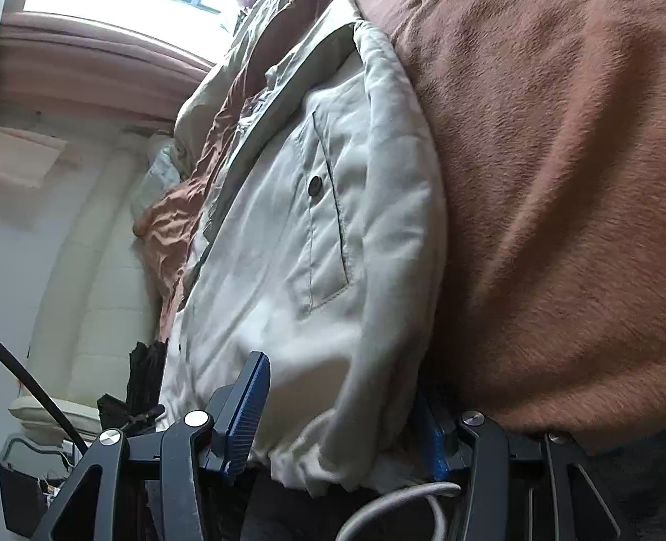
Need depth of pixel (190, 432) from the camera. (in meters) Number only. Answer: 0.070
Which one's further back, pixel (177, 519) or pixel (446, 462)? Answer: pixel (446, 462)
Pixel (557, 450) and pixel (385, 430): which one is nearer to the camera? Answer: pixel (557, 450)
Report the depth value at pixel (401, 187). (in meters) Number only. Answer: 0.090
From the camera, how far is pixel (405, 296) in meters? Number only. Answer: 0.082
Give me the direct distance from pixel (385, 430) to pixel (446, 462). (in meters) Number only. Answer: 0.027
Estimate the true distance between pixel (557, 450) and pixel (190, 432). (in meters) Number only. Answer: 0.101
